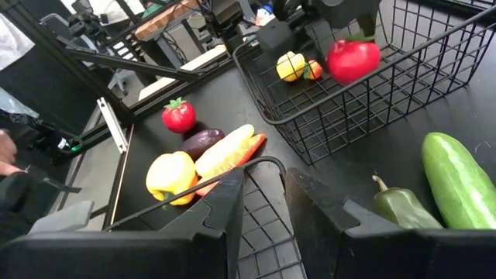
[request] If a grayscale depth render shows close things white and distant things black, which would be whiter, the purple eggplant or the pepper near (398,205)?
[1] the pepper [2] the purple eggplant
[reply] 1
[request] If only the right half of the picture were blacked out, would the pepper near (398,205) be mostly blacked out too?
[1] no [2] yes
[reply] 2
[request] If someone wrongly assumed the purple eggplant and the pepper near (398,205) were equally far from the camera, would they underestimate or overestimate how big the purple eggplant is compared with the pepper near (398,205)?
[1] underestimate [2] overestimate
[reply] 1
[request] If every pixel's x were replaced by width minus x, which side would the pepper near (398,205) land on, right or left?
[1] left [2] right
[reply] 1
